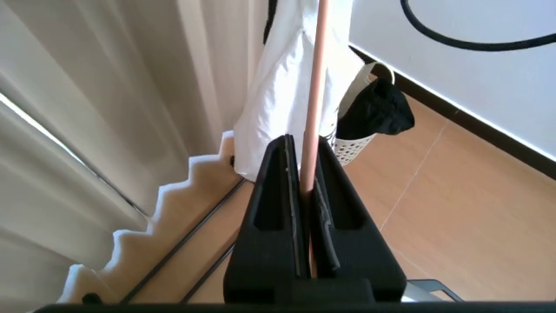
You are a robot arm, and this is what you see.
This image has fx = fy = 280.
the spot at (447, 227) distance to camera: 1.30 m
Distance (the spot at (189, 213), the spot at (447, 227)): 1.18 m
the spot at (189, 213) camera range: 1.18 m
